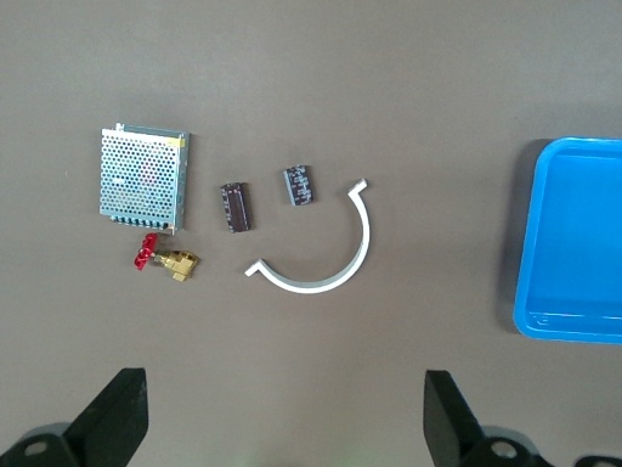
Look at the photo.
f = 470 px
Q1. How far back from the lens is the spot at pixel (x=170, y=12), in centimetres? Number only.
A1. 57.3

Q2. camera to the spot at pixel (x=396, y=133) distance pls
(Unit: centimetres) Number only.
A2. 59.5

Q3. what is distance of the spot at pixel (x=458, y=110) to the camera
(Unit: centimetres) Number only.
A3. 58.4

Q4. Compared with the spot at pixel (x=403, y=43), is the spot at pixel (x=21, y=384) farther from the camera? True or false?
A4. true

